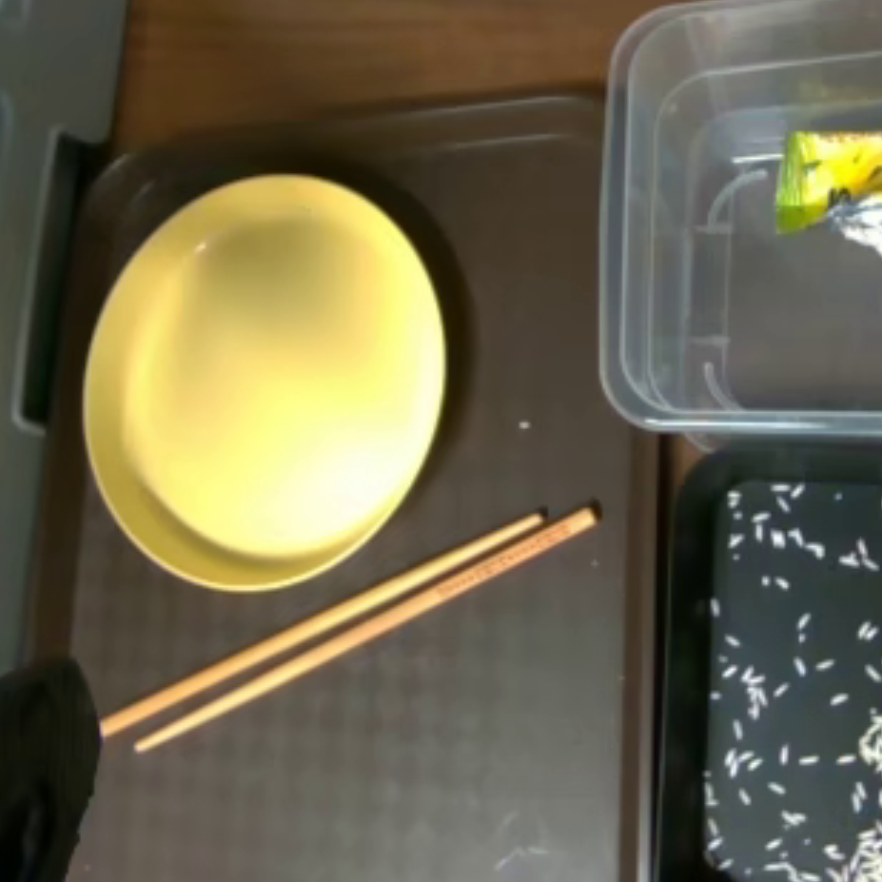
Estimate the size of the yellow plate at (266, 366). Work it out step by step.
True span ≈ 18.4 cm
Opposite edges: (264, 178), (264, 589)
Apparent span = 589 − 178 = 411 px
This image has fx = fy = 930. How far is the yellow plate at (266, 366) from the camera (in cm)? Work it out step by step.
Depth = focal length × true span / apparent span = 930 × 18.4 / 411 = 41.6 cm
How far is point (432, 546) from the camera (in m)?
0.39
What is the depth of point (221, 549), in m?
0.42
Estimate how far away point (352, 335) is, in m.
0.41
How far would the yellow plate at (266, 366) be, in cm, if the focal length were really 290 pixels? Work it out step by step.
Depth = focal length × true span / apparent span = 290 × 18.4 / 411 = 13.0 cm
